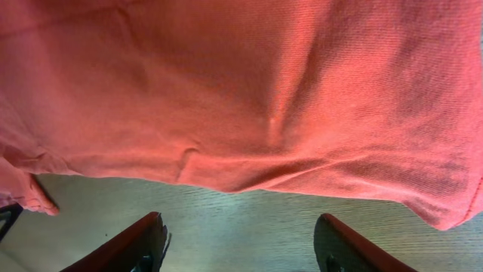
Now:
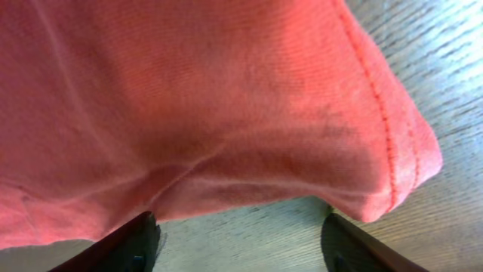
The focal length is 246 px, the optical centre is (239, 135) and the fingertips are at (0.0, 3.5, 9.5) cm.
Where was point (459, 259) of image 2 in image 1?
out of view
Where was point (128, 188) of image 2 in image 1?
[278, 164]
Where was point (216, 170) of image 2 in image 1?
[350, 169]
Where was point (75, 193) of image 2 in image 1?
[236, 157]
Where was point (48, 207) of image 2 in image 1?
[205, 160]
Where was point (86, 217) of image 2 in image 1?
[229, 174]
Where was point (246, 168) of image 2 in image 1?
[375, 173]
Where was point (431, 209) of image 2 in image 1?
[473, 236]
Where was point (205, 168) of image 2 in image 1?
[342, 166]
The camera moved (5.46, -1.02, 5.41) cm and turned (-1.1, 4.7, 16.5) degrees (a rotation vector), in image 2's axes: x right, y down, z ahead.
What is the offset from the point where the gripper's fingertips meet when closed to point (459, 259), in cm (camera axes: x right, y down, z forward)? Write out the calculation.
In image 1: out of view, so can't triangulate
Estimated depth: about 10.3 cm
Right of the camera = (x - centre x) * depth / focal length = (459 - 239) * 10.3 / 246 = 9.2 cm
Down from the camera = (y - centre y) * depth / focal length = (259 - 135) * 10.3 / 246 = 5.2 cm
Offset = (right, down, depth) - fingertips = (9.2, 5.2, 10.3) - (0.0, 3.5, 9.5) = (9.2, 1.7, 0.8) cm
Between the fingers? no
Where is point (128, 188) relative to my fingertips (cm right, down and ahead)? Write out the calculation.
In image 1: (278, 164)
Lens distortion: small
Corrected for the turn = (278, 164) rotated by (1.1, -4.7, -16.5) degrees = (264, 150)
Disparity in x = 264 - 128 = 136 px
Pixels from centre = 264 - 239 = 25 px
Depth = (focal length * move right - pixels from centre * move ahead) / disparity = (246 * 5.46 - 25 * 5.41) / 136 = (1343.16 - 135.25) / 136 = 1207.91 / 136 = 8.9 cm
Right of the camera = (x - centre x) * depth / focal length = (128 - 239) * 8.9 / 246 = -4.0 cm
Down from the camera = (y - centre y) * depth / focal length = (188 - 135) * 8.9 / 246 = 1.9 cm
Offset = (right, down, depth) - fingertips = (-4.0, 1.9, 8.9) - (0.0, 3.5, 9.5) = (-4.0, -1.6, -0.6) cm
Between the fingers? maybe
